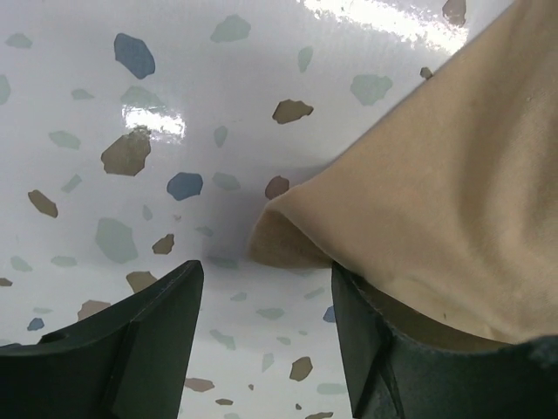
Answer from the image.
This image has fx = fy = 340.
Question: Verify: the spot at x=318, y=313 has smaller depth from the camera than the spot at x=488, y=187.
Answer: no

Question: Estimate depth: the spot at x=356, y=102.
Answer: 0.131 m

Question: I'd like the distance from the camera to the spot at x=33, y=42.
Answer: 0.118 m

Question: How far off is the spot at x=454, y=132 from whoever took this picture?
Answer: 0.132 m

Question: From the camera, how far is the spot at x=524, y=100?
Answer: 0.119 m

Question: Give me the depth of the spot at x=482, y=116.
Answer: 0.128 m

